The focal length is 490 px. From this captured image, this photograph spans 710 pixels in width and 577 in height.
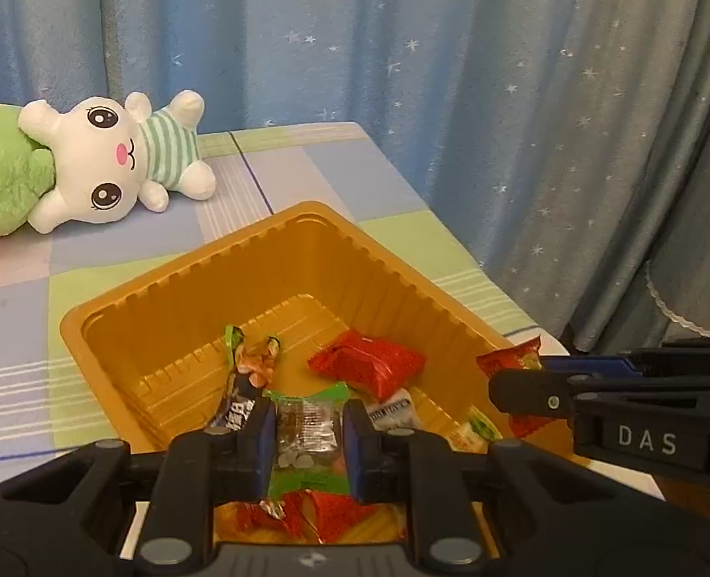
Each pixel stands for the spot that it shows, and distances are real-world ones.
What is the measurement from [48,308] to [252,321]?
17.5 cm

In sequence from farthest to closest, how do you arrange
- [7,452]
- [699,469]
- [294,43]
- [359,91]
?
[359,91] → [294,43] → [7,452] → [699,469]

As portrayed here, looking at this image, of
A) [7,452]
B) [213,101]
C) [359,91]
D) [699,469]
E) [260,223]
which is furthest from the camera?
[359,91]

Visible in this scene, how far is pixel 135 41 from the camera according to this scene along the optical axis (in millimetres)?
527

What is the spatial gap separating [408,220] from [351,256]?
0.510ft

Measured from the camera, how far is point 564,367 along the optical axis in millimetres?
205

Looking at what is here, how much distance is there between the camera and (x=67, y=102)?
499 mm

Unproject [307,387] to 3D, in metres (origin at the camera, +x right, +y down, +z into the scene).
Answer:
(-0.032, 0.068, 0.333)

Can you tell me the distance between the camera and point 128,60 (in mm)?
538

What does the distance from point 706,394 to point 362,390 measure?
0.761 ft

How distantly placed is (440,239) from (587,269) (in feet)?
3.045

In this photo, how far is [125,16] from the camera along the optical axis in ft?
1.626

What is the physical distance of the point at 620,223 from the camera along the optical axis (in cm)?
113.2

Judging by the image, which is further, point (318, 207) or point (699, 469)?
point (318, 207)

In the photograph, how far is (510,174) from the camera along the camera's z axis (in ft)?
2.790

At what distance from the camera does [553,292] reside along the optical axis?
1311 mm

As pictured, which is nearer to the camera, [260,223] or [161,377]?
[161,377]

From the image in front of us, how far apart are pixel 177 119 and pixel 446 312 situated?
1.081 feet

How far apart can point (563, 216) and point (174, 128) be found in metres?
1.008

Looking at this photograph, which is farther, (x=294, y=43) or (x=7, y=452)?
(x=294, y=43)

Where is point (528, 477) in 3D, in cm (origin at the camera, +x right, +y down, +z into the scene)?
(3.2, 3.4, 8.1)

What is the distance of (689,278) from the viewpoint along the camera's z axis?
1001 mm

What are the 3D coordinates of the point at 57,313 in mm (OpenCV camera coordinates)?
(-240, 20, 349)
